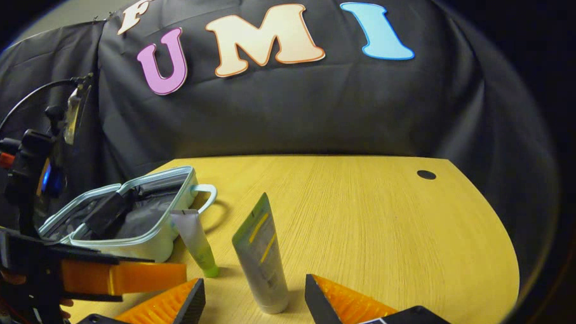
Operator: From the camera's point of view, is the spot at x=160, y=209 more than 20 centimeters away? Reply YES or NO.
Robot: YES.
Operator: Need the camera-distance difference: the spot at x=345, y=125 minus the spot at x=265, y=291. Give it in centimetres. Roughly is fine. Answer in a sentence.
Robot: The depth gap between the spot at x=265, y=291 and the farther spot at x=345, y=125 is 50 centimeters.
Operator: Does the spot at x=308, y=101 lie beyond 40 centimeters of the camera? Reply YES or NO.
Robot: YES.
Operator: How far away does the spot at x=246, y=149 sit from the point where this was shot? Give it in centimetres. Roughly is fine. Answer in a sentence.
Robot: The distance from the camera to the spot at x=246, y=149 is 76 centimeters.
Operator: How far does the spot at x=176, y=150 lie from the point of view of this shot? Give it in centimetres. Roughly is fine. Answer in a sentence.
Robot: The camera is separated from the spot at x=176, y=150 by 83 centimeters.
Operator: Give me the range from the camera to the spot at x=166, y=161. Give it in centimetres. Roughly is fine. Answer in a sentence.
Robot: The camera is separated from the spot at x=166, y=161 by 87 centimeters.
